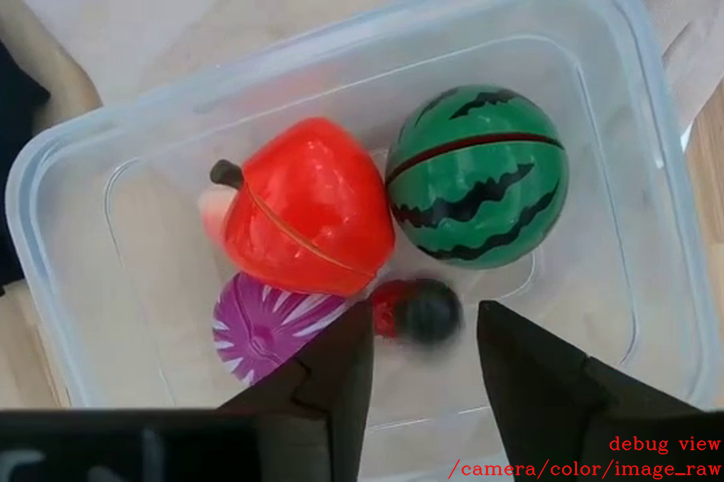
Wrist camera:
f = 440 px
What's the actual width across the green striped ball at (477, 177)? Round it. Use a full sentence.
The width across the green striped ball at (477, 177) works out to 5 cm.
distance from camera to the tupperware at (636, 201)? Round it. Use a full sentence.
The distance from the camera to the tupperware at (636, 201) is 18 cm.
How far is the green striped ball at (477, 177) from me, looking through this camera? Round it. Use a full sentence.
The scene depth at the green striped ball at (477, 177) is 12 cm.
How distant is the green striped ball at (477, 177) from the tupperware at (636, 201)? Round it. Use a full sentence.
distance from the tupperware at (636, 201) to the green striped ball at (477, 177) is roughly 10 cm
